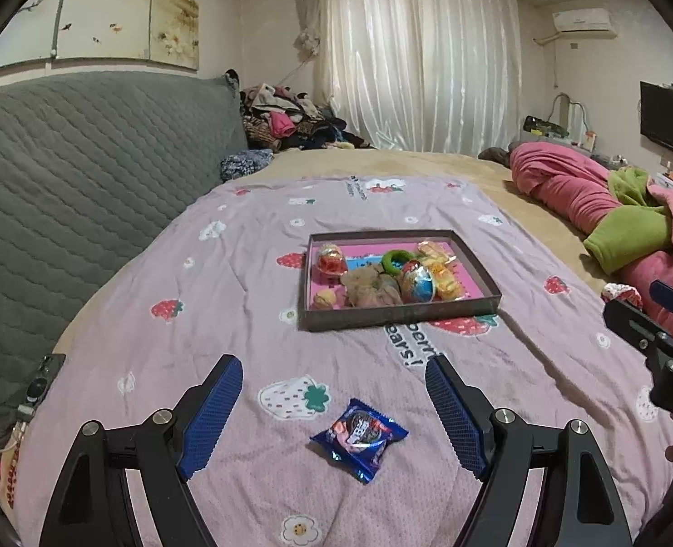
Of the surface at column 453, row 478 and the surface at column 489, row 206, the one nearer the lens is the surface at column 453, row 478.
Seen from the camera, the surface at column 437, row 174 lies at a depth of 1103 mm.
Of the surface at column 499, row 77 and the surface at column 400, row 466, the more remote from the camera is the surface at column 499, row 77.
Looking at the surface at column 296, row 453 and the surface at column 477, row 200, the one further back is the surface at column 477, row 200.
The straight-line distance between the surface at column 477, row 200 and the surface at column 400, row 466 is 815 mm.
